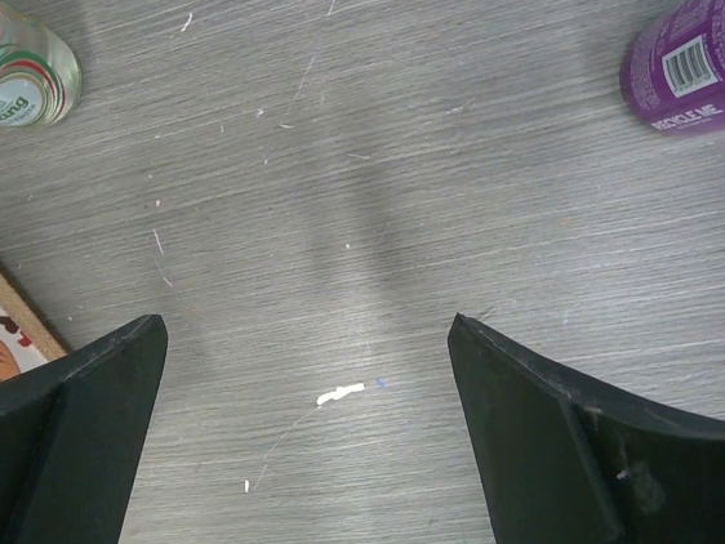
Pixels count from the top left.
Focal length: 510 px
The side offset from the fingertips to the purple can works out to 157 mm right.
